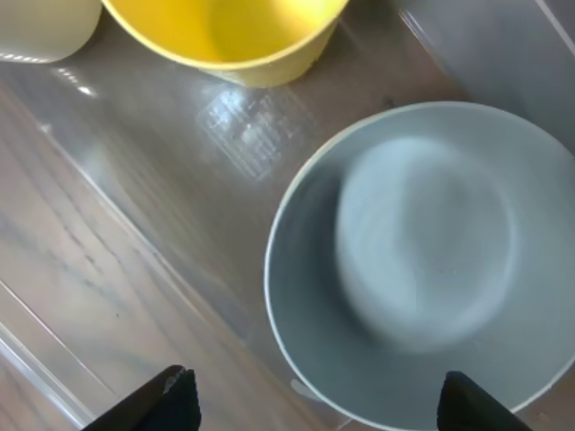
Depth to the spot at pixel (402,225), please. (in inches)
~8.9 inches
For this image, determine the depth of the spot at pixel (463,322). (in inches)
~9.0 inches
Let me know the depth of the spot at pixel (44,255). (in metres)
~0.239 metres
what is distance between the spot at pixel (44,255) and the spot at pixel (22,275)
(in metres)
~0.016 metres
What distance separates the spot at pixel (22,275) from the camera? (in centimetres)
~24.1 centimetres
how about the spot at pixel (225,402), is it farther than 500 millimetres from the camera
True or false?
False
